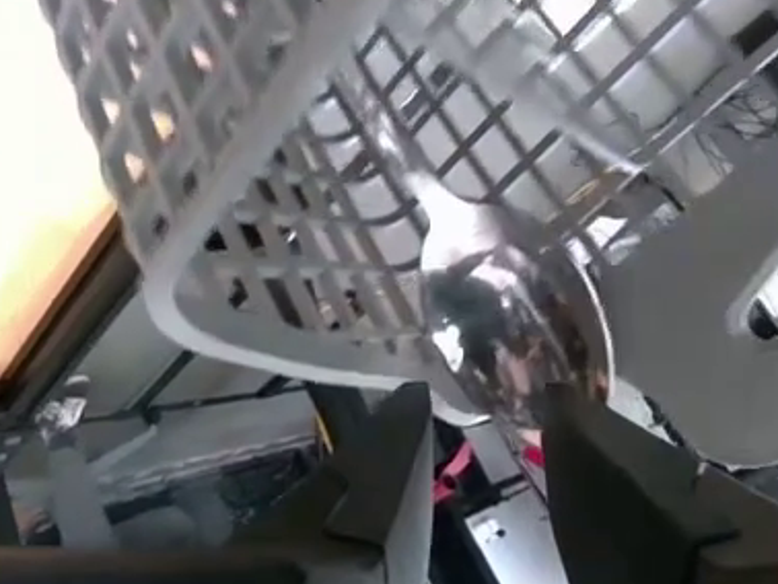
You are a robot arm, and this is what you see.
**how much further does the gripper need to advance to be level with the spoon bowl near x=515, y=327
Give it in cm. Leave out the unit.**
2.7

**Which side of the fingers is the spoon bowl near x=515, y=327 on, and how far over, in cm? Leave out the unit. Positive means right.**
1.0

